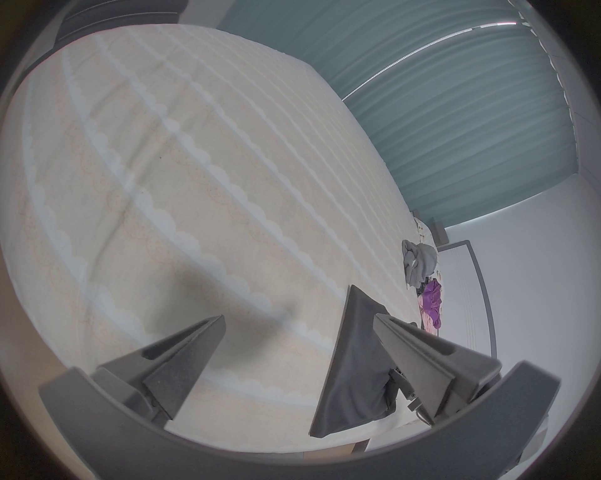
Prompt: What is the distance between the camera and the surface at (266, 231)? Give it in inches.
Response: 7.1 inches.

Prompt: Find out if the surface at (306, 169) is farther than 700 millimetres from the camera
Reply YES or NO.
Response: NO.

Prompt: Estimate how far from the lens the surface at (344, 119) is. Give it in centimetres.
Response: 65.5 centimetres.

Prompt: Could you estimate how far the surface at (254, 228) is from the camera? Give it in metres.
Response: 0.169 metres.

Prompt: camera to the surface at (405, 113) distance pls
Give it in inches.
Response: 37.4 inches.

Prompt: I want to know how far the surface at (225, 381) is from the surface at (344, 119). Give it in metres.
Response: 0.937 metres.

